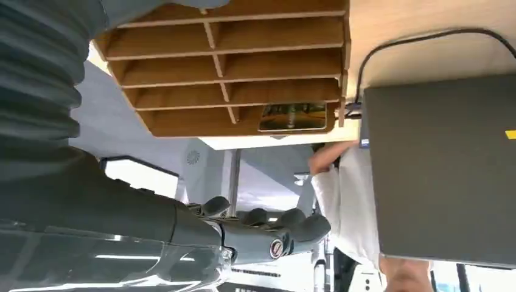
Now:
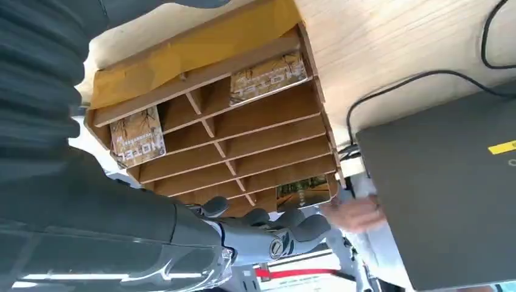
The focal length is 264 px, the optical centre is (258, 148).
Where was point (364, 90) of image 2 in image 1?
[395, 33]
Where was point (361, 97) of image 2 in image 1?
[389, 40]
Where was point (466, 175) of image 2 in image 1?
[472, 154]
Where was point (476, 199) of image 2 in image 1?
[475, 179]
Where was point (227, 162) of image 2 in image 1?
[215, 56]
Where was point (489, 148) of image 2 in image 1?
[506, 132]
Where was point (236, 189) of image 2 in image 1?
[218, 97]
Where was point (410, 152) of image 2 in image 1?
[418, 119]
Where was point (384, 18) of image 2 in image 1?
out of view
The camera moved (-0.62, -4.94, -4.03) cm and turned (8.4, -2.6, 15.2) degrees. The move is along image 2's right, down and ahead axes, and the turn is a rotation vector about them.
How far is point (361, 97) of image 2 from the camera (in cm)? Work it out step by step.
In image 1: (389, 40)
Lens distortion: small
Without the rotation = (389, 40) rotated by (-8.4, 2.6, -15.2) degrees = (369, 50)
Shift in y = 50 - 97 = -47 px
Pixels from centre = 50 - 148 = -98 px
Depth = (focal length * move down - pixels from centre * move ahead) / shift = (264 * (-4.94) - (-98) * (-4.03)) / (-47) = (-1304.16 - 394.94) / (-47) = -1699.1 / (-47) = 36.2 cm
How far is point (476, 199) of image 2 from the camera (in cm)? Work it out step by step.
In image 1: (475, 179)
Lens distortion: small
Without the rotation = (475, 179) rotated by (-8.4, 2.6, -15.2) degrees = (504, 157)
Shift in y = 157 - 199 = -42 px
Pixels from centre = 157 - 148 = 9 px
Depth = (focal length * move down - pixels from centre * move ahead) / shift = (264 * (-4.94) - 9 * (-4.03)) / (-42) = (-1304.16 - (-36.27)) / (-42) = -1267.89 / (-42) = 30.2 cm
